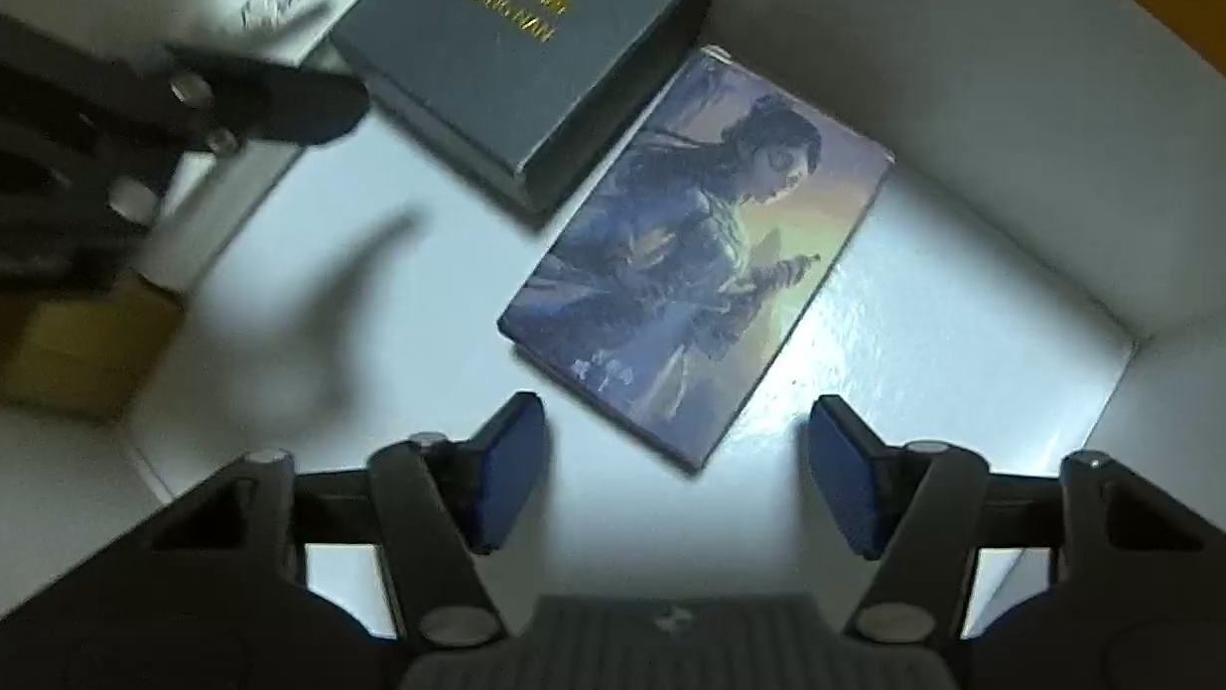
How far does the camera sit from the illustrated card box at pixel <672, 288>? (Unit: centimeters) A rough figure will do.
17 centimeters
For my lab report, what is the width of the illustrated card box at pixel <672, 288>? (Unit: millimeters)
56 millimeters
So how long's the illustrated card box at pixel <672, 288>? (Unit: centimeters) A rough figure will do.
9 centimeters
